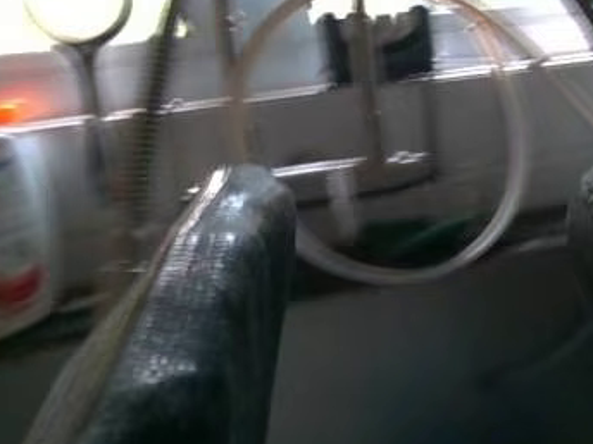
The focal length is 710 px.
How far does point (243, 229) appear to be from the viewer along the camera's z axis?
0.08 metres

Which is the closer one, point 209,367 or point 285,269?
point 209,367

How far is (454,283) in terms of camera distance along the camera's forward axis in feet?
1.65

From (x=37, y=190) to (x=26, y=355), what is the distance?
10.5cm

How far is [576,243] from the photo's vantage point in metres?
0.10

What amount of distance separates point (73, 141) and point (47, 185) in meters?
0.03

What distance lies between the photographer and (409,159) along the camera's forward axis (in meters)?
0.50

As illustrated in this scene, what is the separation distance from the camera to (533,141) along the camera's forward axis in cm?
54.4

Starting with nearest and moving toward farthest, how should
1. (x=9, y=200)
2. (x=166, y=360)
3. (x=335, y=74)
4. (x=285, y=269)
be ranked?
(x=166, y=360)
(x=285, y=269)
(x=9, y=200)
(x=335, y=74)

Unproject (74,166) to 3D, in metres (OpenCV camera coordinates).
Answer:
(-0.153, -0.040, 0.506)

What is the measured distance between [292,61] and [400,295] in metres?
0.19

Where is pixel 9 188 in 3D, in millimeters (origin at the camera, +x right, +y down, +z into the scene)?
(-177, -22, 459)

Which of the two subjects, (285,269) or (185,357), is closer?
(185,357)

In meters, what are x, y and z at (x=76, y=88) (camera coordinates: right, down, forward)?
(-0.163, -0.101, 0.537)

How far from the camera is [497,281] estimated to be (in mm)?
509

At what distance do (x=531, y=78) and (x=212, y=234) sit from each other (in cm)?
51.8

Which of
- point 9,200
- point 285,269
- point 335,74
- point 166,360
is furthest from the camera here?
point 335,74

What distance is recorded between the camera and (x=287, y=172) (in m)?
0.49

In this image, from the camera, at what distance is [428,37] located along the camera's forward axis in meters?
0.53

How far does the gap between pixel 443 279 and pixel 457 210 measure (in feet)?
0.19

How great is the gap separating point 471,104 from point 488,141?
0.03 meters

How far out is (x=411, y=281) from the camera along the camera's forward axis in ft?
1.57

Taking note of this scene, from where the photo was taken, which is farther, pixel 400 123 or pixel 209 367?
pixel 400 123
